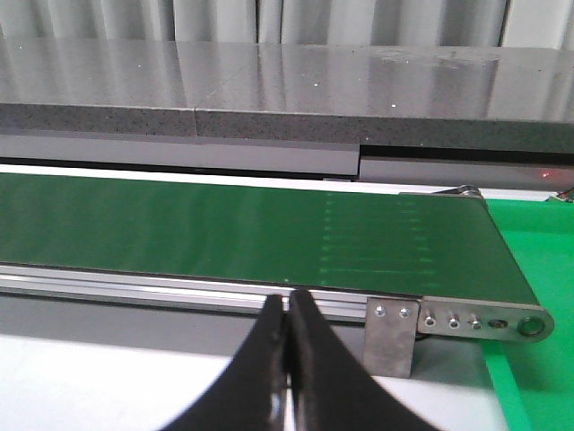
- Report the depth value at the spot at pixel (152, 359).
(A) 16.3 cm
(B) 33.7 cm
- B
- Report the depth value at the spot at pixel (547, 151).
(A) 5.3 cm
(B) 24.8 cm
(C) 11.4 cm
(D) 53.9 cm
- D
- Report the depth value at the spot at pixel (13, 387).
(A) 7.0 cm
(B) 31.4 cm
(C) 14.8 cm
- B
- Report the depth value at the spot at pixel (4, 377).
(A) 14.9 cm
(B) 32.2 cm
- B
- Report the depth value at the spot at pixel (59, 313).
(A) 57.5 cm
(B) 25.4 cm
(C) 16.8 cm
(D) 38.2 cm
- D
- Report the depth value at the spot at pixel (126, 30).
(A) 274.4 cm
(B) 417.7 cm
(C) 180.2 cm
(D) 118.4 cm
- D
